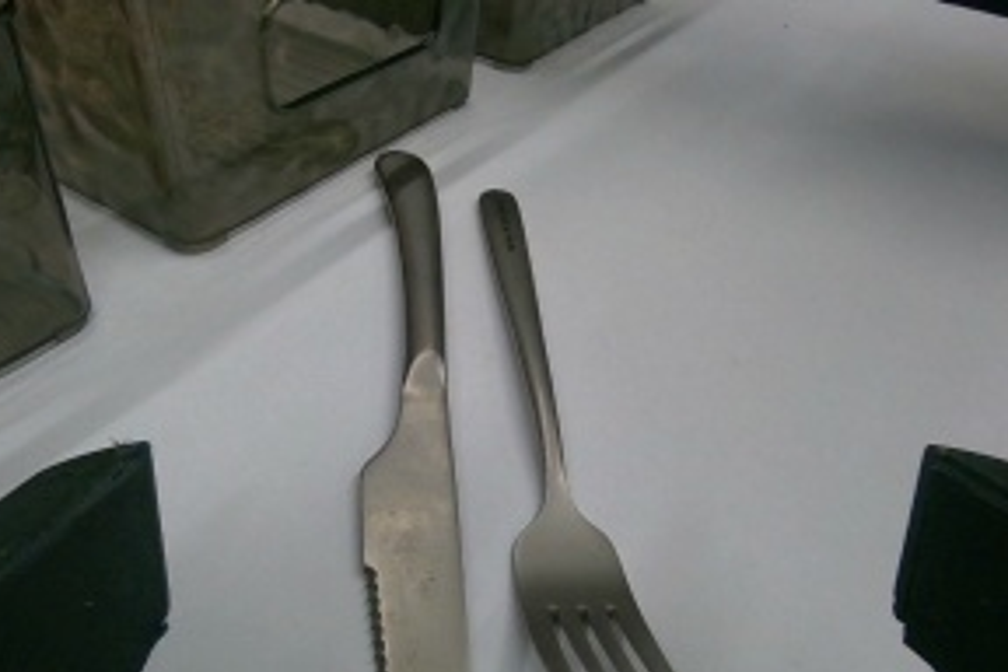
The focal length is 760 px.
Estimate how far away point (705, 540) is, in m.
0.170
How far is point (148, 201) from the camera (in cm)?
21.5
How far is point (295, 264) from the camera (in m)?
0.224
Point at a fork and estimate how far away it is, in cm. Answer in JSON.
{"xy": [572, 586], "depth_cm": 15.6}
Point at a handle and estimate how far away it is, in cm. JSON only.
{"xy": [502, 204], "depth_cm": 25.1}
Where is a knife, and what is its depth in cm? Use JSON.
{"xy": [407, 481], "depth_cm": 17.1}
